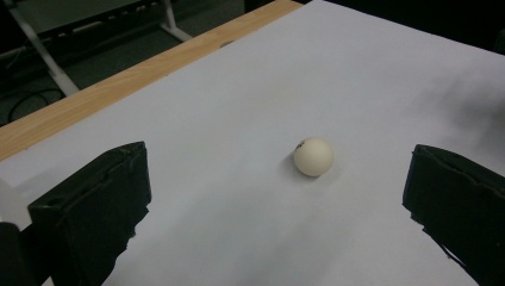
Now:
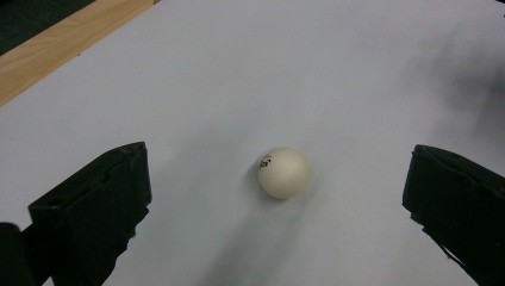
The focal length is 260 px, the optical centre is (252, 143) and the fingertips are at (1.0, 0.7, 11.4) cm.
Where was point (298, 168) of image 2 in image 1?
[324, 152]
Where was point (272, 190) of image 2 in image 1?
[302, 167]
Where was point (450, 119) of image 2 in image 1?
[456, 135]
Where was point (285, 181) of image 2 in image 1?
[313, 159]
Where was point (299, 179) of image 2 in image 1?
[325, 160]
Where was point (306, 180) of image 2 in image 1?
[330, 162]
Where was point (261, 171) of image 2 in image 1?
[296, 151]
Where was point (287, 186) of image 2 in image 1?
[315, 163]
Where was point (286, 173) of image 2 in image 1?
[315, 154]
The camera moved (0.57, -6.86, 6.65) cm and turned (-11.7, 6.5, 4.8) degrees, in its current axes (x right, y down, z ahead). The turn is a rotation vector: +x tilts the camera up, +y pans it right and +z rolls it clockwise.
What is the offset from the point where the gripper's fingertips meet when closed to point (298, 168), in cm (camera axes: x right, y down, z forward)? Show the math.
In image 1: (324, 152)
Lens distortion: small
Without the rotation = (324, 152) rotated by (11.7, -6.5, -4.8) degrees = (292, 94)
Disparity in y = 94 - 168 = -74 px
Pixels from centre = 94 - 143 = -49 px
Depth = (focal length * move down - pixels from centre * move ahead) / disparity = (260 * (-6.86) - (-49) * 6.65) / (-74) = (-1783.6 - (-325.85)) / (-74) = -1457.75 / (-74) = 19.7 cm
Right of the camera = (x - centre x) * depth / focal length = (298 - 252) * 19.7 / 260 = 3.5 cm
Down from the camera = (y - centre y) * depth / focal length = (168 - 143) * 19.7 / 260 = 1.9 cm
From the fingertips = (right, down, depth) - fingertips = (3.5, 1.9, 19.7) - (1.0, 0.7, 11.4) = (2.5, 1.2, 8.3) cm
Is that point where the fingertips would close? no
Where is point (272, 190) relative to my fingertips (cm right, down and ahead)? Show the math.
In image 1: (302, 167)
Lens distortion: small
Without the rotation = (302, 167) rotated by (11.7, -6.5, -4.8) degrees = (272, 111)
Disparity in y = 111 - 190 = -79 px
Pixels from centre = 111 - 143 = -32 px
Depth = (focal length * move down - pixels from centre * move ahead) / disparity = (260 * (-6.86) - (-32) * 6.65) / (-79) = (-1783.6 - (-212.8)) / (-79) = -1570.8 / (-79) = 19.9 cm
Right of the camera = (x - centre x) * depth / focal length = (272 - 252) * 19.9 / 260 = 1.5 cm
Down from the camera = (y - centre y) * depth / focal length = (190 - 143) * 19.9 / 260 = 3.6 cm
From the fingertips = (right, down, depth) - fingertips = (1.5, 3.6, 19.9) - (1.0, 0.7, 11.4) = (0.5, 2.9, 8.5) cm
Is that point where the fingertips would close? no
